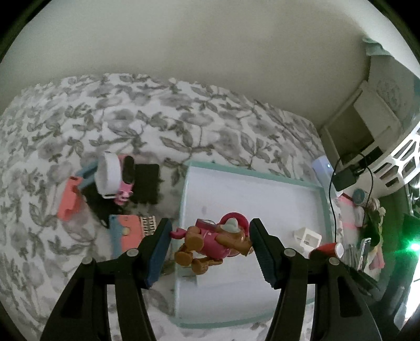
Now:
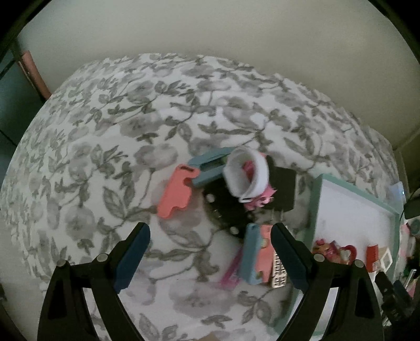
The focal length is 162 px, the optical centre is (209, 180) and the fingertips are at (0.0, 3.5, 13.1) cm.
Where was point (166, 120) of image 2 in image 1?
[68, 141]
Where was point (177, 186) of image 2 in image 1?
[67, 193]
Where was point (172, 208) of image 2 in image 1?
[65, 211]
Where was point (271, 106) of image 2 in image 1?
[154, 111]
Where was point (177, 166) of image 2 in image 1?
[68, 177]
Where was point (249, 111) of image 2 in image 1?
[131, 120]
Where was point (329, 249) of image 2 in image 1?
[205, 231]
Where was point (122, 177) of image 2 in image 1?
[40, 192]
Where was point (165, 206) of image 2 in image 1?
[61, 210]
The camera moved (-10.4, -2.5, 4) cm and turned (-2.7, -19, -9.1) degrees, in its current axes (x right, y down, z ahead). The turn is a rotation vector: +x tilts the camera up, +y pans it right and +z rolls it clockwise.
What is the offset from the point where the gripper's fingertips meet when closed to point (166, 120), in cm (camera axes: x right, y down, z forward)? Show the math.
Match in image 1: (68, 141)
Lens distortion: too large to triangulate
Depth ≈ 24.7 cm
Right of the camera ≈ -7.1 cm
Down from the camera ≈ -9.8 cm
Offset = (right, down, depth) - fingertips = (-7.1, -9.8, 24.7) - (0.0, 3.5, 13.1) = (-7.1, -13.3, 11.6) cm
Between the fingers? no
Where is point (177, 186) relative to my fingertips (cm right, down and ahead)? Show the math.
Match in image 1: (67, 193)
Lens distortion: too large to triangulate
Depth ≈ 18.6 cm
Right of the camera = (x - centre x) · depth / focal length = (177 - 209) · 18.6 / 162 = -3.7 cm
Down from the camera = (y - centre y) · depth / focal length = (186 - 180) · 18.6 / 162 = 0.7 cm
Offset = (right, down, depth) - fingertips = (-3.7, 0.7, 18.6) - (0.0, 3.5, 13.1) = (-3.7, -2.8, 5.5) cm
Between the fingers? no
